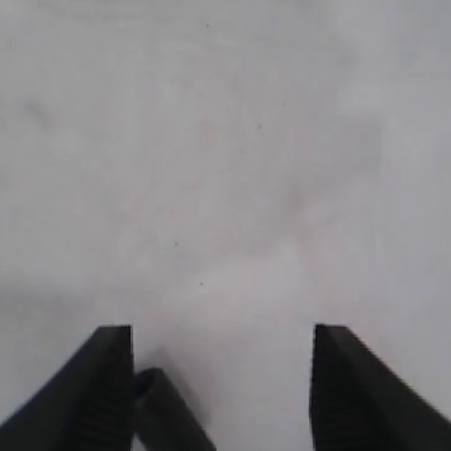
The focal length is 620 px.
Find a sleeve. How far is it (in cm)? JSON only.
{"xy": [172, 427], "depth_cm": 18.6}
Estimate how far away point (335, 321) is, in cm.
22.6
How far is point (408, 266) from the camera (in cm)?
23.9
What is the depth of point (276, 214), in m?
0.216
